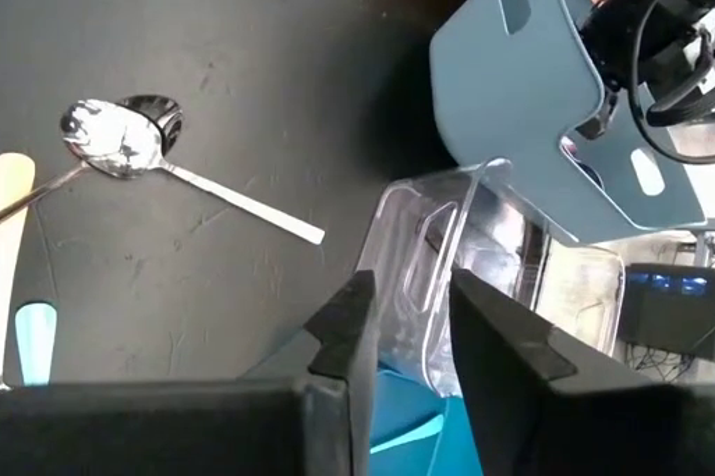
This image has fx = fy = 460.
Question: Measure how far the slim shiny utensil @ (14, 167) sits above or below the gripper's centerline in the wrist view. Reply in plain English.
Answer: 0.003 metres up relative to the gripper axis.

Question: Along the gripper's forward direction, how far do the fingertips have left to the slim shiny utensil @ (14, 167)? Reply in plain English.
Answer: Roughly 0.131 metres.

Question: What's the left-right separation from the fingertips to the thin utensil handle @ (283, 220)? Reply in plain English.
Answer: Looks like 0.071 metres left.

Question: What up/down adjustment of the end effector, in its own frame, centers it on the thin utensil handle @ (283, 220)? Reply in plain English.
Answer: Move the gripper 0.055 metres down.

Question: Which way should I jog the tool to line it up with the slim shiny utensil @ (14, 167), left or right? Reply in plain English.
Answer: My answer: left.

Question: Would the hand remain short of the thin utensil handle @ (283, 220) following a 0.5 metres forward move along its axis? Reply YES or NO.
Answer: NO

